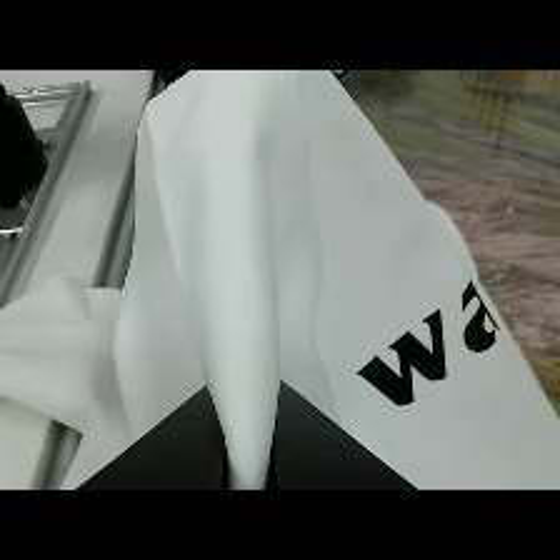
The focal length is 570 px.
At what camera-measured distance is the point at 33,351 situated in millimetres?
458

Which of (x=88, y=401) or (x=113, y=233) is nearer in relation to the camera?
(x=88, y=401)

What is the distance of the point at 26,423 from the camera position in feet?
1.42

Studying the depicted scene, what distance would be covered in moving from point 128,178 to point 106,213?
67 millimetres

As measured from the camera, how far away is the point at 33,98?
78.8 cm

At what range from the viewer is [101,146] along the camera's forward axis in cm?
70.2

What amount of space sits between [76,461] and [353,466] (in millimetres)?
322

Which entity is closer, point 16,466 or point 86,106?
point 16,466

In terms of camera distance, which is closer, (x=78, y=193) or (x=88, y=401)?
(x=88, y=401)

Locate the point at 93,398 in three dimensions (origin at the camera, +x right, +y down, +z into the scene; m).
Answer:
(-0.111, 0.067, 0.425)

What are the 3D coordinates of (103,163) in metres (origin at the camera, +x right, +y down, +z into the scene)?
(-0.164, -0.171, 0.673)

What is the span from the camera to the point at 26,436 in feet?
1.40

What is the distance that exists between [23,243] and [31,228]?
0.93 inches

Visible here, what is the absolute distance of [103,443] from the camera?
0.41 m

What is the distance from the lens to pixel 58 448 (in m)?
0.43

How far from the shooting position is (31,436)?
16.82 inches

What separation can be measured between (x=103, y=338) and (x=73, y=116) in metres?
0.41

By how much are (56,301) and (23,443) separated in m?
0.13

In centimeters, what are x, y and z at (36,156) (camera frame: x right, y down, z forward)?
(-22.8, -16.9, 63.2)

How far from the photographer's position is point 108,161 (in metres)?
0.67

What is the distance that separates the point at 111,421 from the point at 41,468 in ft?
0.20
